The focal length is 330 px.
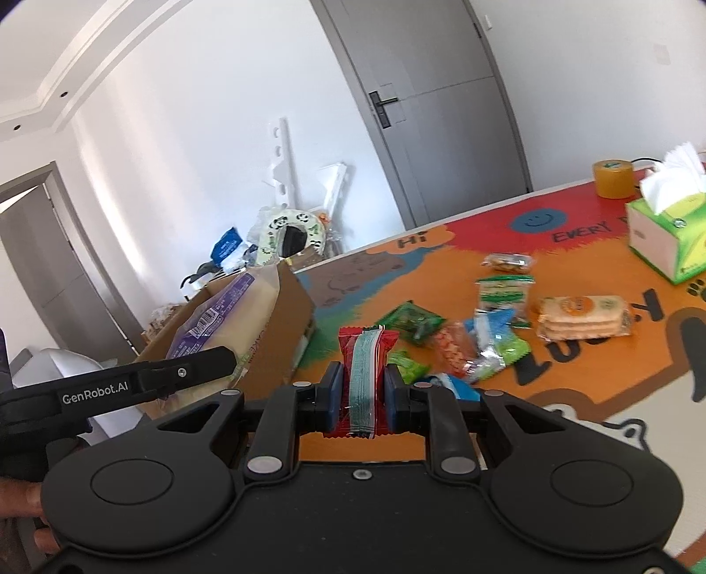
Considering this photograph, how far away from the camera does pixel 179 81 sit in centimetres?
156.8

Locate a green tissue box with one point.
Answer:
(666, 234)

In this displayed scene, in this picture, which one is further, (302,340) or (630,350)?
(302,340)

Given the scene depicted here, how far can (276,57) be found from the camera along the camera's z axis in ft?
4.980

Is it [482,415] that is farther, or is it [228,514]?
[482,415]

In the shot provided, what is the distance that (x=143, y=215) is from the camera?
80.39 inches

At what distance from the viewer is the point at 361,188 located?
1.894 m

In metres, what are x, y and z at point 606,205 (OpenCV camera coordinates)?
(0.382, -0.136, 0.403)

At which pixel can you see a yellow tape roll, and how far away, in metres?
(613, 179), 0.392 metres

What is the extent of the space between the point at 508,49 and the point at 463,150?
682 mm

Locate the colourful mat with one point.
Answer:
(573, 397)

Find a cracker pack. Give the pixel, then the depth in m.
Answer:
(582, 315), 0.226 m

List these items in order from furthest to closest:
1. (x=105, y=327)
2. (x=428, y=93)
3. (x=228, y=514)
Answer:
1. (x=105, y=327)
2. (x=428, y=93)
3. (x=228, y=514)

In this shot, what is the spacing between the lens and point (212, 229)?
2.078 m

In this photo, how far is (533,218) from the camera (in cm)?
46.0

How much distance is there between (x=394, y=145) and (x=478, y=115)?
0.537 metres

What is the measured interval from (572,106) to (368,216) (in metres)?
1.326

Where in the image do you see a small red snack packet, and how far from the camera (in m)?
[364,371], 0.123 m

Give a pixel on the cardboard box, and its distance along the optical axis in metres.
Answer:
[291, 309], 0.364 metres

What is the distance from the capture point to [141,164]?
1.841 metres

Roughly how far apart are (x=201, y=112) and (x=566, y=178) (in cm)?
210.4

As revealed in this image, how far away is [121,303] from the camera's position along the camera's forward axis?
7.287 feet

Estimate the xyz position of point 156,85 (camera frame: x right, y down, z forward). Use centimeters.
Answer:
(-139.4, -138.4, 156.4)
